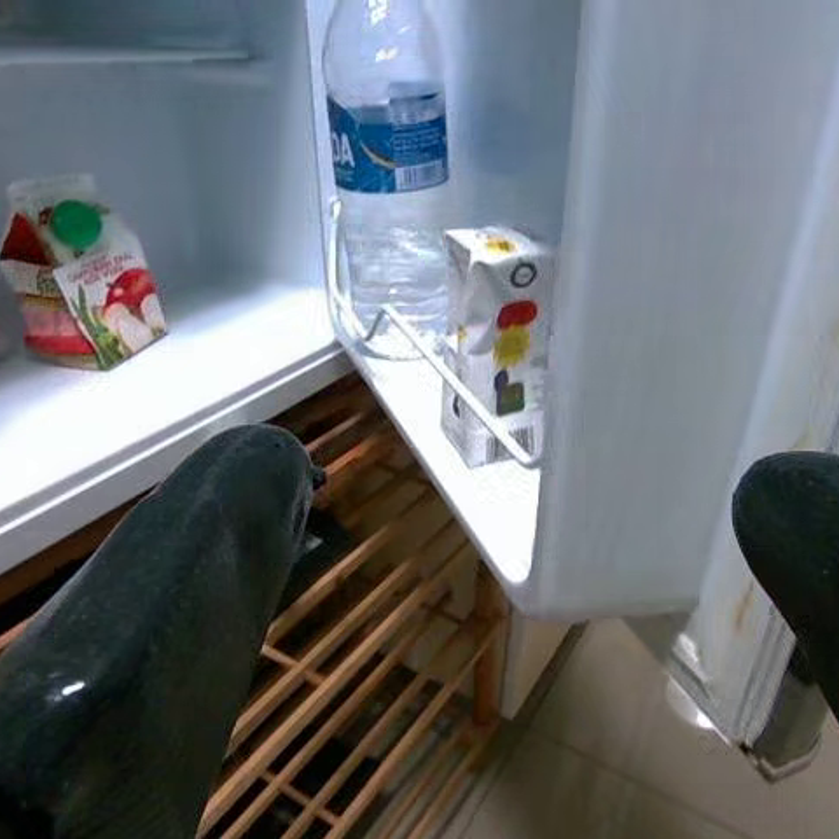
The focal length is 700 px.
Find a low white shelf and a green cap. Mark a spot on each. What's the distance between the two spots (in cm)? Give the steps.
Low white shelf: at (126, 394), depth: about 43.6 cm
Green cap: at (76, 222), depth: about 43.5 cm
Gap in the image plane: about 11.2 cm
Depth gap = 43.6 - 43.5 = 0.1 cm
Distance = sqrt(gap in the image plane^2 + depth gap^2) = sqrt(11.2^2 + 0.1^2) = 11.2 cm
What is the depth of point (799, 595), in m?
0.09
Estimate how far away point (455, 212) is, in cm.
43.0
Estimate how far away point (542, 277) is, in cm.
29.4
